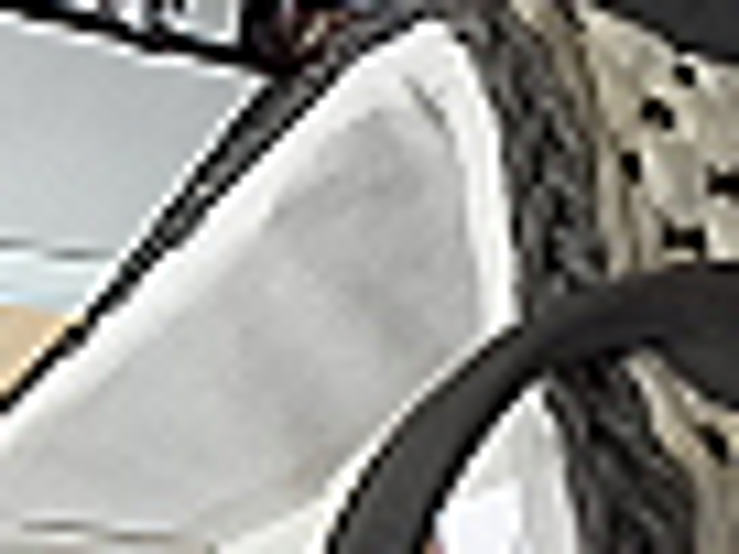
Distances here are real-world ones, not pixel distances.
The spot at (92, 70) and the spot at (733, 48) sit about 0.95 m from each other.
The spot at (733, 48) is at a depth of 1.18 m.
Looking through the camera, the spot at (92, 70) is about 1.57 m away.
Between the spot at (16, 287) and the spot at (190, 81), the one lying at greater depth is the spot at (16, 287).
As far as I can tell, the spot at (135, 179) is 1.85 m from the camera.
